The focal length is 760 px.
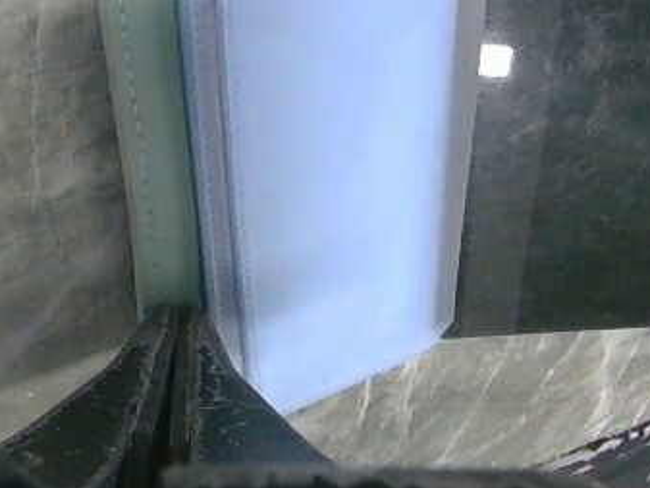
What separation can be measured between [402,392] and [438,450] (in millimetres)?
33

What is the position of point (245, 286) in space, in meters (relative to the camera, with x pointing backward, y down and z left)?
(-0.143, 0.008, 0.015)

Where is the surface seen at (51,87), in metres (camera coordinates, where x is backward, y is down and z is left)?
(-0.118, -0.026, 0.045)

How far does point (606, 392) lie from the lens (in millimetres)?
260

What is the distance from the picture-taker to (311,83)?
0.129 meters

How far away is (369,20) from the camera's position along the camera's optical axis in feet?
0.426

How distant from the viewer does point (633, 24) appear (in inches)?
5.79

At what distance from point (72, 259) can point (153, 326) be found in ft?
0.066

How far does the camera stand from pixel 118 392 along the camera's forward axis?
101mm

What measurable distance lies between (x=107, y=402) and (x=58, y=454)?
0.019 metres

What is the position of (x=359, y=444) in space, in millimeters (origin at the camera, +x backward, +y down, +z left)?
(-205, 53, -9)

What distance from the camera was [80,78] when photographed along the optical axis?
0.394 feet

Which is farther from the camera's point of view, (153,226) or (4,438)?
(153,226)

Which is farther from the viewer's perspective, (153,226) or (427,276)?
(427,276)

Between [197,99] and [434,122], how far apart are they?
49 millimetres

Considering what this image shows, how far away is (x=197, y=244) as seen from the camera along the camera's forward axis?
5.45 inches

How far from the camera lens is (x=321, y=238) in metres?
0.147

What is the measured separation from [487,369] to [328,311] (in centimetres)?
7.9

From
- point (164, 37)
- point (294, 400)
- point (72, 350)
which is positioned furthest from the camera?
point (294, 400)

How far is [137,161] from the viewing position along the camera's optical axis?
0.127 metres

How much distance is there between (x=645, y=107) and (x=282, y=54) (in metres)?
0.075

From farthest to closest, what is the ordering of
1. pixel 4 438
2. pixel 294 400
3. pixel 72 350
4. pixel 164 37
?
pixel 294 400 > pixel 72 350 > pixel 164 37 > pixel 4 438

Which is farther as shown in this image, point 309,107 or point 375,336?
point 375,336
